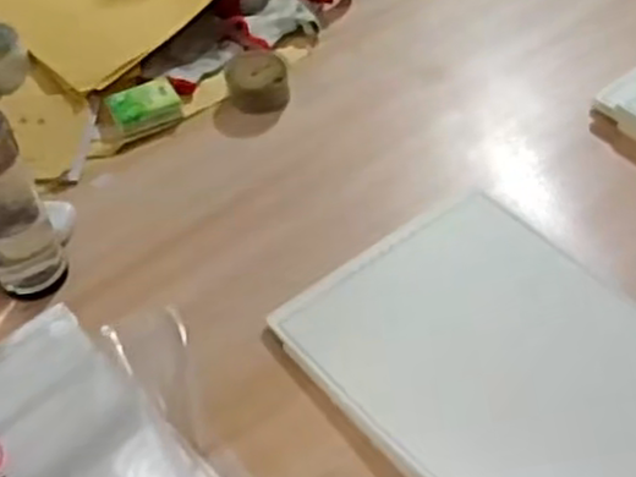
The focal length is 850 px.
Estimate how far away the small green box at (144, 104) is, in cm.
99.3
